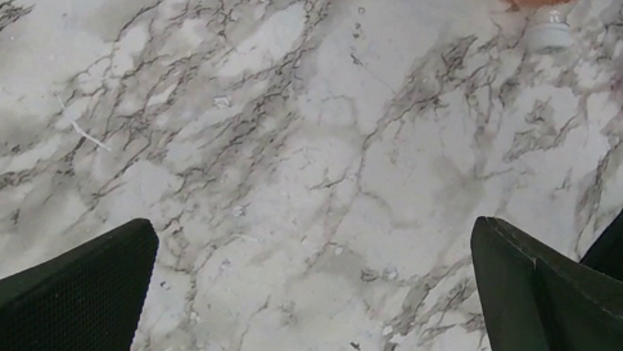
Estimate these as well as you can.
Question: Should the end effector go left or right so it's aligned with the white cap seen at x=547, y=36?
Answer: right

Question: how much further does the gripper need to advance to be level with the white cap seen at x=547, y=36
Use cm.
Answer: ~29.7 cm

